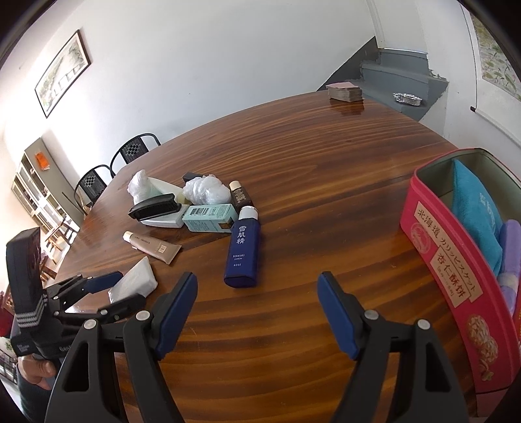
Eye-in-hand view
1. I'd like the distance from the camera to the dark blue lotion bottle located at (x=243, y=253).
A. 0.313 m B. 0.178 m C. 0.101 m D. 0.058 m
B. 0.178 m
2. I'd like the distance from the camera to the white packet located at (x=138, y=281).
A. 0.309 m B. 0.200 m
B. 0.200 m
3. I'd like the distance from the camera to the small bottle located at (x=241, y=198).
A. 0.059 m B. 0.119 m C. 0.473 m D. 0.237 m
D. 0.237 m
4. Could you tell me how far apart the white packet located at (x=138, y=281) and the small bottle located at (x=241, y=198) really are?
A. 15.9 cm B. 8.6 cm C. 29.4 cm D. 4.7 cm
A. 15.9 cm
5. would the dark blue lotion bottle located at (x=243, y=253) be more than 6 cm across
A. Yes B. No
B. No
